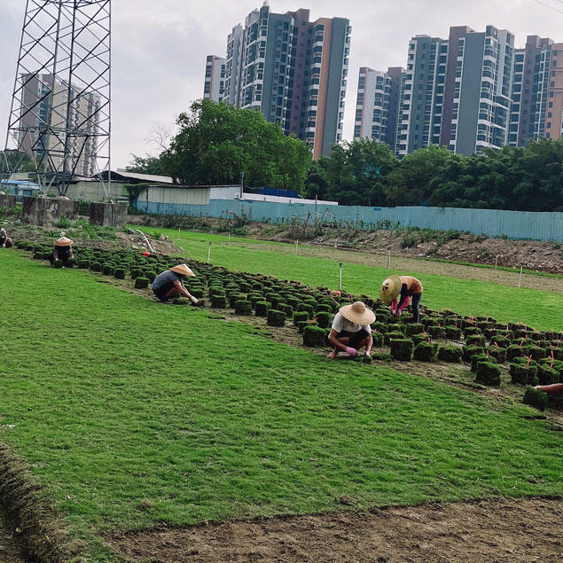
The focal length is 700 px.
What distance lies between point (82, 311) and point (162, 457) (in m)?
8.51

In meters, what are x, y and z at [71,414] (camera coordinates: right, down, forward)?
(-2.45, 1.55, 8.13)

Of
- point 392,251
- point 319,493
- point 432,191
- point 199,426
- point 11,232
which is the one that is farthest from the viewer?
point 432,191

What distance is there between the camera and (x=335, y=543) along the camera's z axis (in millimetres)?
5775

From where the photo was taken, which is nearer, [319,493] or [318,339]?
[319,493]

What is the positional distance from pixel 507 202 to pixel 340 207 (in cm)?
1313

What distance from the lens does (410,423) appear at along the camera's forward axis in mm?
8993

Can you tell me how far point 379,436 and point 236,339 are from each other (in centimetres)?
544

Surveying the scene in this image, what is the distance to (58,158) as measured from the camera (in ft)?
137

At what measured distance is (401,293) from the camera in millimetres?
15347

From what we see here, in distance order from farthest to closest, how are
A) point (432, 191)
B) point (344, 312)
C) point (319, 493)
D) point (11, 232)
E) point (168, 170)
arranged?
point (168, 170) → point (432, 191) → point (11, 232) → point (344, 312) → point (319, 493)

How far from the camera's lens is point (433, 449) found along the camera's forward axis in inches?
320

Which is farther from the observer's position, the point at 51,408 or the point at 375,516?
the point at 51,408

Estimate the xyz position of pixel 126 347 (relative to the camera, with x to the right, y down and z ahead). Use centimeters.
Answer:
(-261, 112, 1178)

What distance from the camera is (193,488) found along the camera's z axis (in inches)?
255

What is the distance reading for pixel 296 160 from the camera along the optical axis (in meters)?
78.9

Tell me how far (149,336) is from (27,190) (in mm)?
66463

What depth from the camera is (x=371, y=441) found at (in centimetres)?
815

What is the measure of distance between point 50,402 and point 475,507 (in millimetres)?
5031

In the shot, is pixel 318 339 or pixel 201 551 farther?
pixel 318 339

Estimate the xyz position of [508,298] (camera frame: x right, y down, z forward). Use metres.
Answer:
(7.71, 0.57, 24.25)

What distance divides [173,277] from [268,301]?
243 cm

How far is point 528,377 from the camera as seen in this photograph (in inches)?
460
